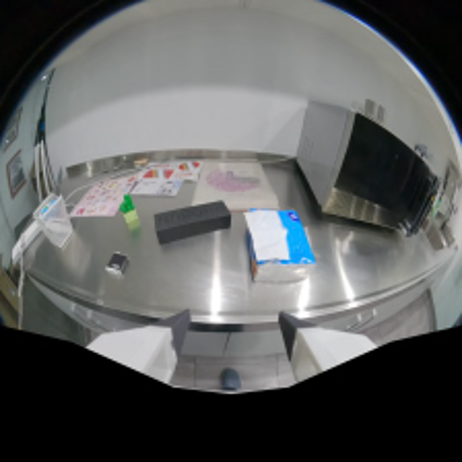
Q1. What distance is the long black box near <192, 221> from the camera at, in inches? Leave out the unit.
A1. 13.7

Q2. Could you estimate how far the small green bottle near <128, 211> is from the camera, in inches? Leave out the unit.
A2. 14.7

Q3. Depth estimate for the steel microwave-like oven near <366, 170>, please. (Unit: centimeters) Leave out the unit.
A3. 41.5

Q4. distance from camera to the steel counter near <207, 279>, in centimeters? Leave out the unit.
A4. 29.9

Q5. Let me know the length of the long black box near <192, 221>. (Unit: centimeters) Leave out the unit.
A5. 15.5

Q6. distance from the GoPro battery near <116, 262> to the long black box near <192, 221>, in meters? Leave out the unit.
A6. 0.172

